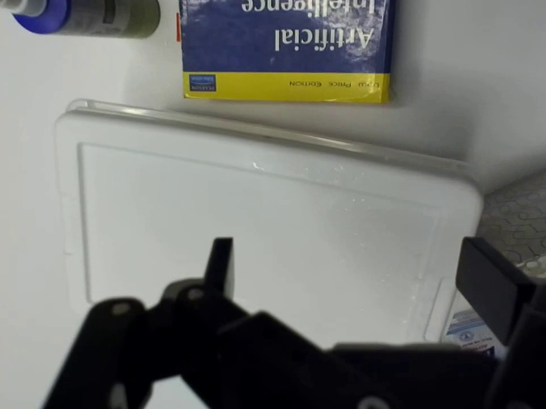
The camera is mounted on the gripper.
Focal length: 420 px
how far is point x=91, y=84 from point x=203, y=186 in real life Around 23.3 cm.
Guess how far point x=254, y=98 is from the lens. That's 37.2 cm.
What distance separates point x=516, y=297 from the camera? Around 12.6 cm.
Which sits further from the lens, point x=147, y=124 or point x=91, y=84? Point x=91, y=84 is further away.
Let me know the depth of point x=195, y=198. Roughly 32.0 cm.
